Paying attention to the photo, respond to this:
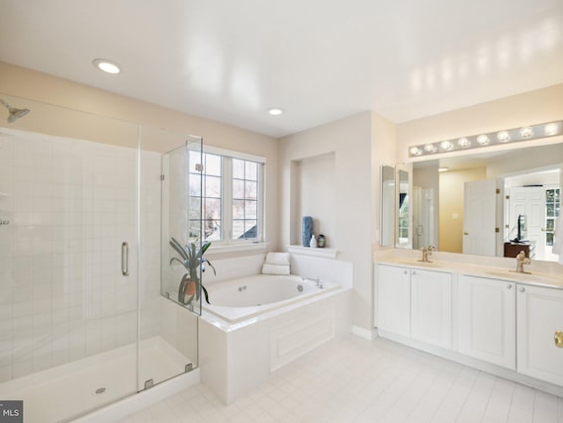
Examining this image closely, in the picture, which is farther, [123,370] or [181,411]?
[123,370]

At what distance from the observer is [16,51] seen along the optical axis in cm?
180

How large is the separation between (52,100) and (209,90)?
4.25ft

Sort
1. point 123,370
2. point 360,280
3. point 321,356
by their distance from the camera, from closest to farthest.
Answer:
point 123,370, point 321,356, point 360,280

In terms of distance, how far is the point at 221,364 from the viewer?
1.96m

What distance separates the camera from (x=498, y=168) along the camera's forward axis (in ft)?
8.88

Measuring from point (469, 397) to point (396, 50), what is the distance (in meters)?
2.59

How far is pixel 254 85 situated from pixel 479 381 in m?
3.14

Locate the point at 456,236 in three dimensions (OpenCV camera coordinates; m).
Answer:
(1.88, 0.27, 2.92)

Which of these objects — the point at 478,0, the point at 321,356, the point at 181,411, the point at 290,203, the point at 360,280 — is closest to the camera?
the point at 478,0

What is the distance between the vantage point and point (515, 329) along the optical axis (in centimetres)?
217

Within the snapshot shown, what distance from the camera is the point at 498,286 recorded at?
7.40 ft

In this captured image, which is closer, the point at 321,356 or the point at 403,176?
the point at 321,356

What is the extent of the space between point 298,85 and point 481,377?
2.95 metres

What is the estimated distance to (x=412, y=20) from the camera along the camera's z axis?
5.22 ft

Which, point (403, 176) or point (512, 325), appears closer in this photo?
point (512, 325)

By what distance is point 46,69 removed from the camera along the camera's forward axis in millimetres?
2043

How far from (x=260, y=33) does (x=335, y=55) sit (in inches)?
23.2

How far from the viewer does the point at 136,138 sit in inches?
95.6

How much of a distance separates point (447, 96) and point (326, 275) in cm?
230

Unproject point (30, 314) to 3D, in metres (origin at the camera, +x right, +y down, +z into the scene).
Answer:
(-2.00, 0.82, 2.01)

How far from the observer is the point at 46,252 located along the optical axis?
2.08m

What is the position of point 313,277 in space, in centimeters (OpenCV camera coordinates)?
(41, 87, 349)
